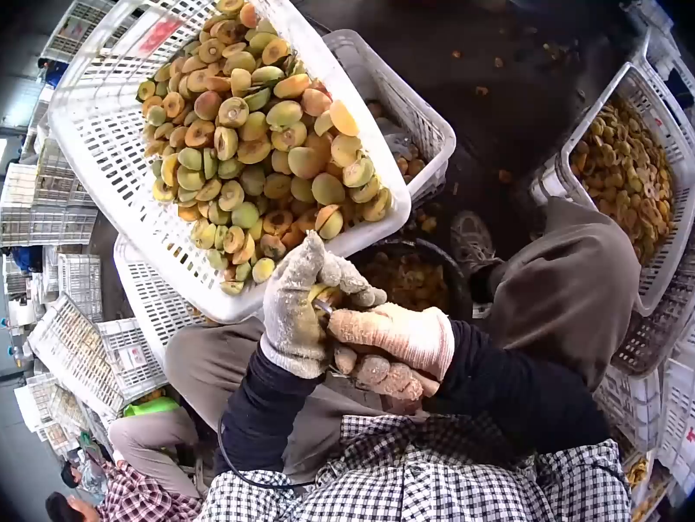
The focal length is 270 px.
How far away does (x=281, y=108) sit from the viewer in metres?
0.319

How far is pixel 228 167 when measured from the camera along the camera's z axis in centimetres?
36.3

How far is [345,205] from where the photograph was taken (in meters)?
0.383

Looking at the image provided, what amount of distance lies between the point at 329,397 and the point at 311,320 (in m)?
0.274

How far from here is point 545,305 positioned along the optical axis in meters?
0.228

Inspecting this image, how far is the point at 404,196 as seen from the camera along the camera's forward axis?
1.067ft

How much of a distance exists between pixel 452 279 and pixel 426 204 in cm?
23.7

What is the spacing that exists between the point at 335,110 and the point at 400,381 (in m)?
0.301

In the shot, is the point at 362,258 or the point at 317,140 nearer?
the point at 317,140

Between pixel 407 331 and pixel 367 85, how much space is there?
2.057 ft

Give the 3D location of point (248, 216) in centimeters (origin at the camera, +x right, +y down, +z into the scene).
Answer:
(-16.0, -7.3, 40.9)

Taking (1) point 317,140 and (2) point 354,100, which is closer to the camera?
(2) point 354,100

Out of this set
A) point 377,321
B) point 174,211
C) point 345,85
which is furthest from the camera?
point 174,211

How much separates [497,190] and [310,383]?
0.607 metres

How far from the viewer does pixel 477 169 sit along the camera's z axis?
596mm

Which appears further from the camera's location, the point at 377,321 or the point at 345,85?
the point at 345,85

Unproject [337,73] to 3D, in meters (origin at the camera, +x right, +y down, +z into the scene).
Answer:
(-0.011, -0.201, 0.235)

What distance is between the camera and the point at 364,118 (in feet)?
0.896

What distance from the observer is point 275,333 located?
0.217 metres

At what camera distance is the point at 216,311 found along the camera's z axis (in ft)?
1.291

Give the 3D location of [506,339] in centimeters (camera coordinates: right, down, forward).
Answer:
(20.0, 9.7, 28.2)

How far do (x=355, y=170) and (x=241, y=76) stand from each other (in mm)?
224

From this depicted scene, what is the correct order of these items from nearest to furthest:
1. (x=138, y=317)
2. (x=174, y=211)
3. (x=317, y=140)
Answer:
(x=317, y=140) → (x=174, y=211) → (x=138, y=317)
